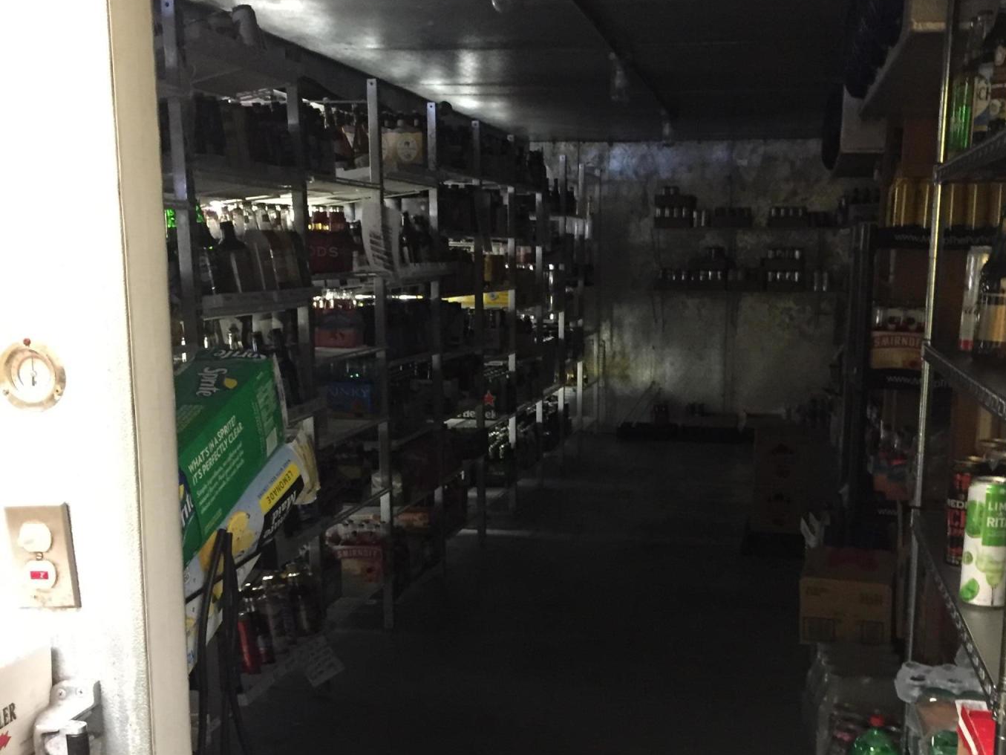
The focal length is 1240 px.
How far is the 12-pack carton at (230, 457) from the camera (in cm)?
175.0
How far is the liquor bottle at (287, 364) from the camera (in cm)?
397.0
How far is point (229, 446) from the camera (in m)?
1.689
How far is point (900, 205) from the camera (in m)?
3.583
